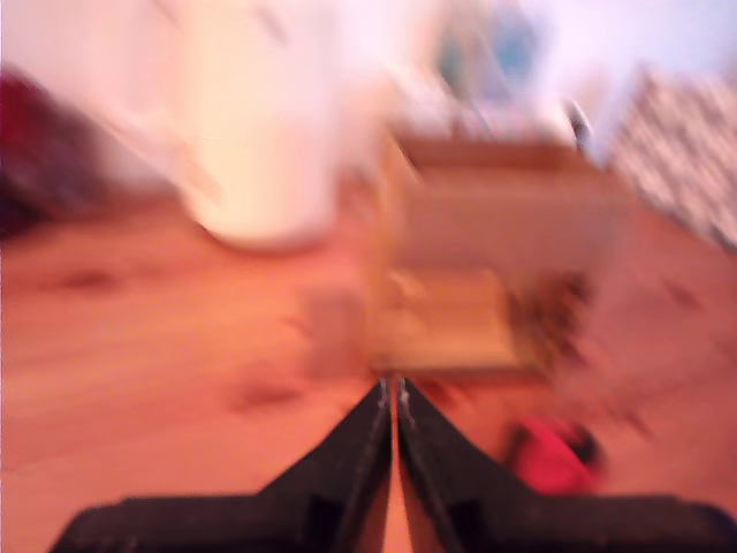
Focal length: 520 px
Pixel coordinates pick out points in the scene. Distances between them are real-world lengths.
<question>Distance, the spot at column 142, row 181 to the spot at column 43, row 180? Answer in a sentence.</question>
<answer>The segment joining the spot at column 142, row 181 and the spot at column 43, row 180 has a length of 0.113 metres.</answer>
<question>Work out how far the spot at column 43, row 180 is from the camera's viewpoint. Answer in a sentence.</question>
<answer>From the lens, the spot at column 43, row 180 is about 0.565 metres away.</answer>
<question>which one closer to camera, the spot at column 111, row 387 or the spot at column 142, row 181? Answer in a sentence.</question>
<answer>Checking the spot at column 111, row 387 against the spot at column 142, row 181, the one with less depth is the spot at column 111, row 387.</answer>
<question>Out of the spot at column 597, row 177 and the spot at column 709, row 257, which one is the farther away? Answer in a sentence.</question>
<answer>Comparing how far the spot at column 597, row 177 and the spot at column 709, row 257 are from the camera, the farther is the spot at column 709, row 257.</answer>
<question>Could you estimate how far the spot at column 603, row 466 is from the camera? Answer in a sentence.</question>
<answer>The camera sees the spot at column 603, row 466 at a depth of 0.350 metres.</answer>
<question>Work out how far the spot at column 261, row 444 is from the camera's viewpoint. Answer in a sentence.</question>
<answer>The estimated depth of the spot at column 261, row 444 from the camera is 0.344 metres.</answer>
<question>how far apart the spot at column 709, row 257 and the spot at column 261, row 444
Answer in a sentence.</question>
<answer>From the spot at column 709, row 257 to the spot at column 261, row 444 it is 0.564 metres.</answer>
